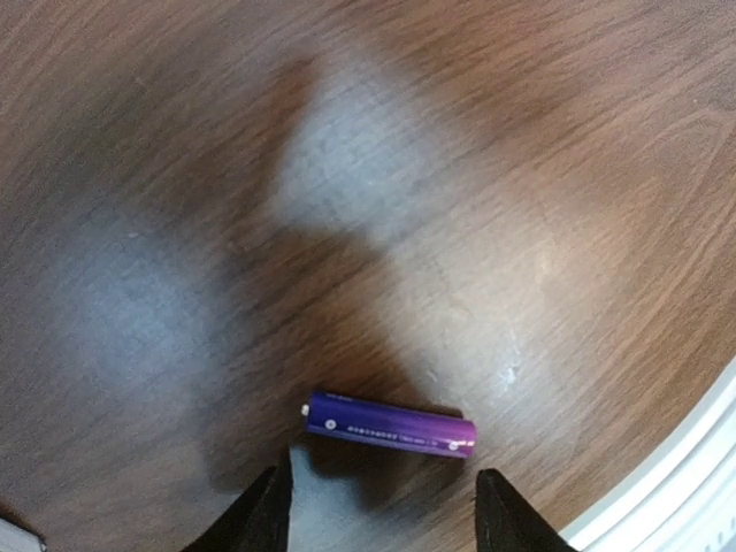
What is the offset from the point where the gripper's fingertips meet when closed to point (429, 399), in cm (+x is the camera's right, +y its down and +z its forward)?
(1.2, -2.4, 0.4)

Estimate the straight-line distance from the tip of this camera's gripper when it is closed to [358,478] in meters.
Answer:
0.009

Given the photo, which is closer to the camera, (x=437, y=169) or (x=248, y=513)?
(x=248, y=513)

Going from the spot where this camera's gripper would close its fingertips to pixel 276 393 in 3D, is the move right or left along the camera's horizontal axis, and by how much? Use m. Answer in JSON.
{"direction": "left", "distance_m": 0.027}

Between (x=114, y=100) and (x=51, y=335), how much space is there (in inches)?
2.69

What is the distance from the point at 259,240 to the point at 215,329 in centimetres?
2.4

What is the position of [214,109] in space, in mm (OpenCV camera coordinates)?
(-40, -44, 83)

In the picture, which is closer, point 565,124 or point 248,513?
point 248,513

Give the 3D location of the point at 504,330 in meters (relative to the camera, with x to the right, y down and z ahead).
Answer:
(0.033, 0.011, 0.097)

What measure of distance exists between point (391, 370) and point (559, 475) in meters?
0.069

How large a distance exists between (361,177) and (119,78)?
7.3cm

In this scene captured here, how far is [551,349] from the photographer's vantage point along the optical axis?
0.100 metres

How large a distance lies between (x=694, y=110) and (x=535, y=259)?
9.1 centimetres

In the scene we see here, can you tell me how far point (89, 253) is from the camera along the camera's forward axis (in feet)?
0.273

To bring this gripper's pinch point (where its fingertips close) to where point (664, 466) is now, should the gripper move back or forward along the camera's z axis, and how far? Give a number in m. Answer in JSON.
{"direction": "forward", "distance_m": 0.020}

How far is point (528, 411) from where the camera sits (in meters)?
0.101

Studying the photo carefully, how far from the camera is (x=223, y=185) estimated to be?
3.36 inches

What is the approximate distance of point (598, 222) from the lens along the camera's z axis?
97 millimetres

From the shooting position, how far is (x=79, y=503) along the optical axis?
0.299 feet

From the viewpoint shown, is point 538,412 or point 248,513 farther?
point 538,412

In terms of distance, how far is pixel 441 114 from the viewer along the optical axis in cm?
8.9

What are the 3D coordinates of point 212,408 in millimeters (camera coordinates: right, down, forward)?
(-43, 32, 92)

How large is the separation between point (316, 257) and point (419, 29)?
0.213 feet

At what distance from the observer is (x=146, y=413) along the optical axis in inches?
3.55

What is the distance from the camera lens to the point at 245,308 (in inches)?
3.53
